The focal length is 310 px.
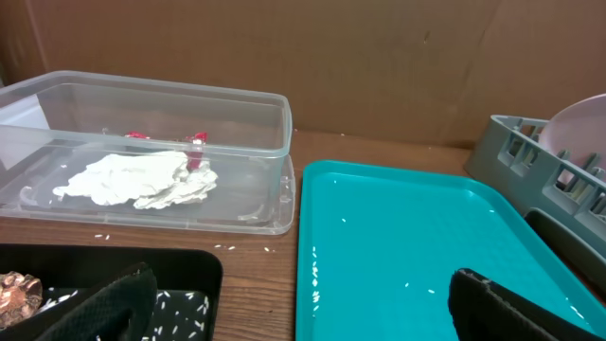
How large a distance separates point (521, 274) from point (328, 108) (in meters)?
0.405

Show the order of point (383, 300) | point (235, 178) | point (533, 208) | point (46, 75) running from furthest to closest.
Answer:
point (533, 208), point (46, 75), point (235, 178), point (383, 300)

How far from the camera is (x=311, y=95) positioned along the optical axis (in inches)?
23.18

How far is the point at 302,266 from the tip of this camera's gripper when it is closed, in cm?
20.9

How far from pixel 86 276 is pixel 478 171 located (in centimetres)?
56.5

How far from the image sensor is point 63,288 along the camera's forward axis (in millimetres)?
252

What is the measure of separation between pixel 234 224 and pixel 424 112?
0.449m

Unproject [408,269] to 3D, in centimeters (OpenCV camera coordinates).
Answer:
(11.1, 10.4, 32.6)

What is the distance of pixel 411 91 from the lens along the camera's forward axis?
586 mm

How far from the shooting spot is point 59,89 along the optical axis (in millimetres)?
398

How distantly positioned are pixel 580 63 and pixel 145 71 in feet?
2.648

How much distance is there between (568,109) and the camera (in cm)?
43.0

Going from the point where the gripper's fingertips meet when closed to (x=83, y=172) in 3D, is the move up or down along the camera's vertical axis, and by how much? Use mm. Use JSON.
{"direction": "up", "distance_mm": 32}

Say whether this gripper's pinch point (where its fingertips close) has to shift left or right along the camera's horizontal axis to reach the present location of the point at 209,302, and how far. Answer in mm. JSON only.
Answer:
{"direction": "left", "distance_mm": 80}

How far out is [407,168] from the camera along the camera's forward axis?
0.534 m

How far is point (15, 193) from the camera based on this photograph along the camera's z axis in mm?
334

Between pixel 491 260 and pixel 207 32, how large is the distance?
0.544 m

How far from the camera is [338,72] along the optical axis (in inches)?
22.28

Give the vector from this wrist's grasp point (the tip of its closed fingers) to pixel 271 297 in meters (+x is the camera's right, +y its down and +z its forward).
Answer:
(-0.029, 0.081, 0.182)

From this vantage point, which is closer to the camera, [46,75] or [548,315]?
[548,315]

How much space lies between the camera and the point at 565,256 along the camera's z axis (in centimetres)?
38.1

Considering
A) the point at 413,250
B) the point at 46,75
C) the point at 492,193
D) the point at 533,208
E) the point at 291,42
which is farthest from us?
the point at 291,42

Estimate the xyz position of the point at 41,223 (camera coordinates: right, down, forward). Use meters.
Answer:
(-0.271, 0.053, 0.313)

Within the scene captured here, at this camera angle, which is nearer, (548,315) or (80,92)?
(548,315)

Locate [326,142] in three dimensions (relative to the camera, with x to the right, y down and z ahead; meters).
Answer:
(0.041, -0.054, 0.581)

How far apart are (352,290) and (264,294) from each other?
0.083m

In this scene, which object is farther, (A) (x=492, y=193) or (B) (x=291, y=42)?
(B) (x=291, y=42)
